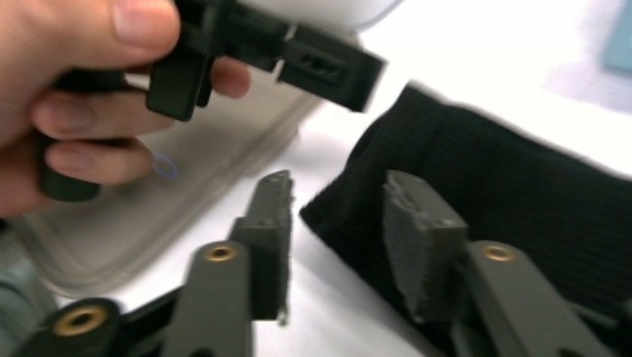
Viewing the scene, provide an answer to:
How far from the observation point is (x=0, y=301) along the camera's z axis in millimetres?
149

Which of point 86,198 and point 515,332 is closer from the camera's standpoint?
point 515,332

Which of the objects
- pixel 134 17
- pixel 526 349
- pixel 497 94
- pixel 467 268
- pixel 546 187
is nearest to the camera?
pixel 526 349

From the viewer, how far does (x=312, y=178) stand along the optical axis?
6.74 inches

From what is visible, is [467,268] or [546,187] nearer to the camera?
[467,268]

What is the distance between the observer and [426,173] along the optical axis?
4.46 inches

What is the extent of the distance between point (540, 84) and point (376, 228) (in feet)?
0.439

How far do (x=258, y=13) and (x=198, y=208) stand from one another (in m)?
0.099

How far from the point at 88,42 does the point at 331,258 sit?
0.112 meters

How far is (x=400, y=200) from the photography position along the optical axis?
0.277 feet

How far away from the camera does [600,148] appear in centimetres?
14.7

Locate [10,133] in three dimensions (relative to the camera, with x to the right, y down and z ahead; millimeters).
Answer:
(-113, -17, 123)

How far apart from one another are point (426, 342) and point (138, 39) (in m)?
0.131

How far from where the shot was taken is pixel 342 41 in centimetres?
12.6

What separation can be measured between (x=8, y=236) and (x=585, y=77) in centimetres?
31.2

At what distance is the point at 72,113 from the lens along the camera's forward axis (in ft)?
0.409

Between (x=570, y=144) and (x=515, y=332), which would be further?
(x=570, y=144)

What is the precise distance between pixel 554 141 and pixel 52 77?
20.2cm

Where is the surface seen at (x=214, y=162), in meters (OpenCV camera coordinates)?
(-0.057, -0.009, 0.188)

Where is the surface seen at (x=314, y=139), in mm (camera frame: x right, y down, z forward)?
(-1, -22, 190)

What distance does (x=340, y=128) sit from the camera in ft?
0.627

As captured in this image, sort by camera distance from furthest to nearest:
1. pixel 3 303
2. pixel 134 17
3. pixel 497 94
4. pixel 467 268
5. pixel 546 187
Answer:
pixel 497 94 → pixel 3 303 → pixel 546 187 → pixel 134 17 → pixel 467 268

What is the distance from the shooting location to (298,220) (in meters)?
0.156
